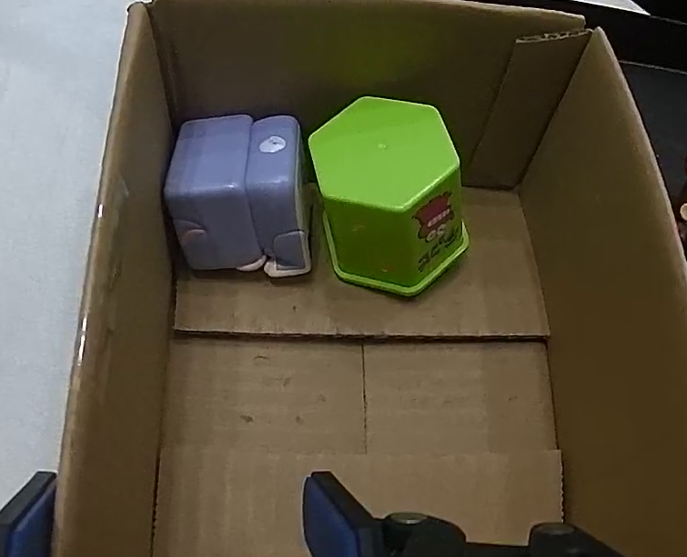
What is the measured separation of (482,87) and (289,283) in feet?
0.33

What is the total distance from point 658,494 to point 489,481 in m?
0.07

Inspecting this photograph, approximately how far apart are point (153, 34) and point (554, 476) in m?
0.20

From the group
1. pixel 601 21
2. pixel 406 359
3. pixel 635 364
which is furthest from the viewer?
pixel 601 21

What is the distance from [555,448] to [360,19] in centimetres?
15.7

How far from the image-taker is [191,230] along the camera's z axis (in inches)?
8.66

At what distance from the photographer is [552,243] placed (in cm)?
24.2

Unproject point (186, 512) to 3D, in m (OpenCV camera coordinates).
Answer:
(-0.049, 0.076, 0.205)

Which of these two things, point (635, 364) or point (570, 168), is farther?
point (570, 168)

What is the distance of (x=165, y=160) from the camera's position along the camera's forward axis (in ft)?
0.72

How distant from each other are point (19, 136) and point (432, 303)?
192 millimetres

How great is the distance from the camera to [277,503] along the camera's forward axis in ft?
0.69

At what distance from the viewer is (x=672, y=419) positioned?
162 millimetres

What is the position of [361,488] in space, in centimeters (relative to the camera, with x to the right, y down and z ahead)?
(0.8, 6.7, 21.2)

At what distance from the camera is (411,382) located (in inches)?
9.30

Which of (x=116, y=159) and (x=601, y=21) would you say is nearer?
(x=116, y=159)

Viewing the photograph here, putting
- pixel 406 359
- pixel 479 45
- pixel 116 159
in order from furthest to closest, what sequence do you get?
pixel 406 359 > pixel 479 45 > pixel 116 159

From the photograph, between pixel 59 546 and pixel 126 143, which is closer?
pixel 59 546

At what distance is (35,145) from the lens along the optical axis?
27.1 cm

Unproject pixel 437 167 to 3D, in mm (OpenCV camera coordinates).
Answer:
(30, -34, 208)

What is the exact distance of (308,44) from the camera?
210 mm

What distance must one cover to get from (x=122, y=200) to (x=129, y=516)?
0.280ft

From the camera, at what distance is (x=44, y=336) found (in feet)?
0.75
